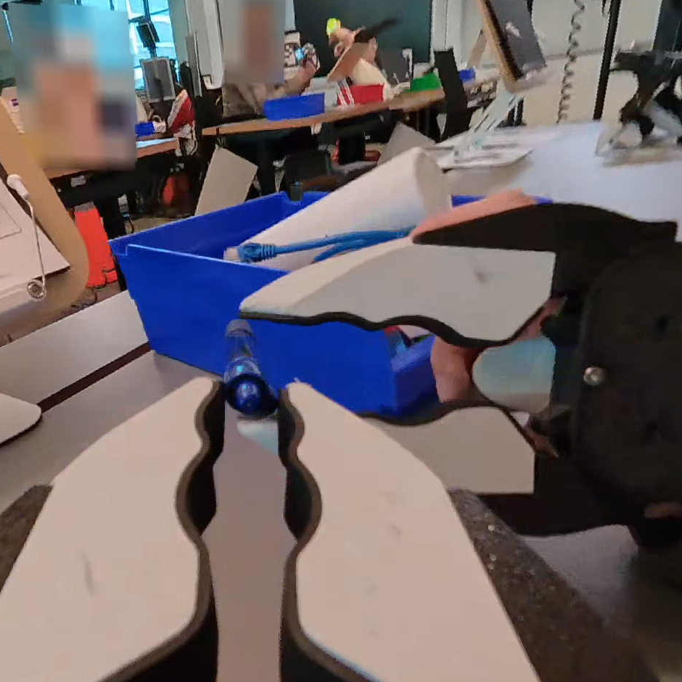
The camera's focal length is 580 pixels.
Query: checking depth order, point [593, 495] or point [578, 59] nearer the camera?
Result: Point [593, 495].
Query: Is point [199, 206] or point [197, 352] the nearer one?
Result: Point [197, 352].
Query: Compute the depth of point [559, 292] in camera coordinates.
Result: 18.8 cm.
Query: camera to point [402, 413] distance pls
Result: 35.7 cm.
Query: Point [593, 495] to point [559, 292], how far?
Result: 6.1 cm.
Query: Report the depth value at point [469, 241].
Result: 18.4 cm.
Query: How far is point [402, 413] from point [199, 206]?
Result: 345.5 cm.
